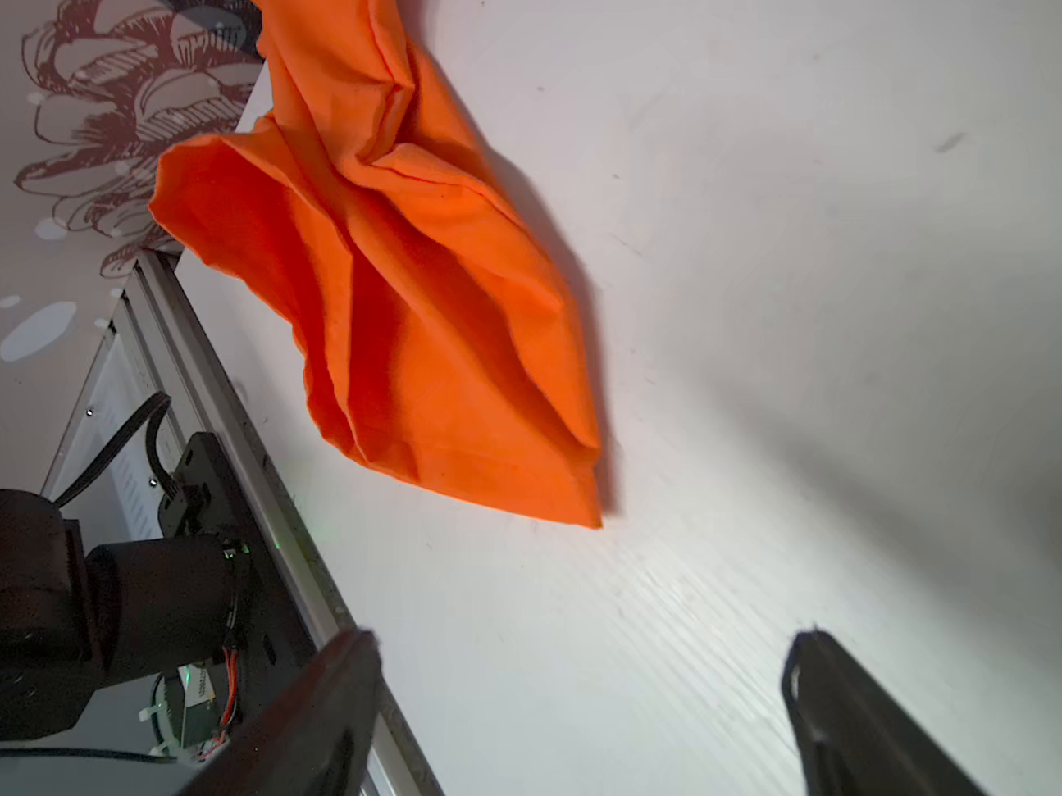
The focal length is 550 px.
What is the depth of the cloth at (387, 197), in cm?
25.0
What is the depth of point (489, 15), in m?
0.271
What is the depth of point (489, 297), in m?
0.233
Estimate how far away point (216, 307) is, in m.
0.386
